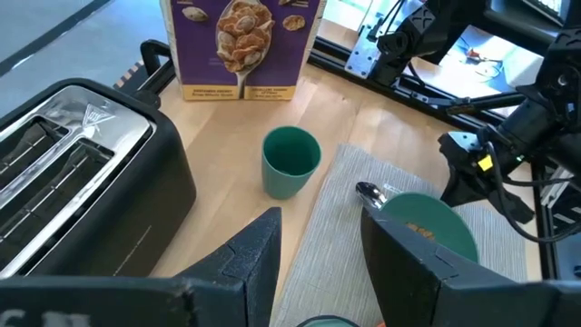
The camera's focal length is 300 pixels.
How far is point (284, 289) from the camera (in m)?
0.39
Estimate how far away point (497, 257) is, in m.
0.48
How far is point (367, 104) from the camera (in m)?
0.60
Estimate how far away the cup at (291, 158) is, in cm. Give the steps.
Physical size ≈ 10.0 cm
Edge pixels: (291, 126), (291, 196)
Apparent size = 196 − 126 = 70 px
Distance = focal length × physical size / apparent size = 300 × 10.0 / 70 = 42.9 cm
